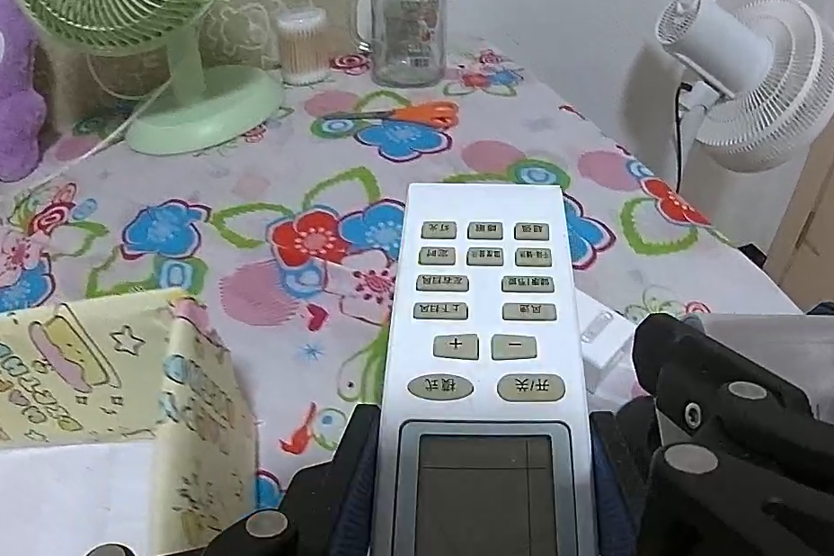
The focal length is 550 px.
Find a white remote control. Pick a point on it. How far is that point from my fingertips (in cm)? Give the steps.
Where the fingertips would meet: pixel (477, 422), depth ≈ 13.1 cm
White remote control: pixel (485, 370), depth ≈ 11.7 cm
Ahead = object depth - fingertip depth = 11.7 - 13.1 = -1.4 cm
Right of the fingertips ≈ 0.2 cm
Down from the fingertips ≈ -1.5 cm
Distance = √(ahead² + right² + down²) = √((-1.4)² + 0.2² + (-1.5)²) = 2.1 cm
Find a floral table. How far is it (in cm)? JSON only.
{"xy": [313, 152], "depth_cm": 45.0}
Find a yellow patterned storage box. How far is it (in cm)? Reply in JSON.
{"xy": [25, 442], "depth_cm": 20.4}
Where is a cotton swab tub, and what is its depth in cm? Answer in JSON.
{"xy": [301, 44], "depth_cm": 53.0}
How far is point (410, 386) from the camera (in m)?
0.114
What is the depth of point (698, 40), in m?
0.643
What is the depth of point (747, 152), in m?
0.695
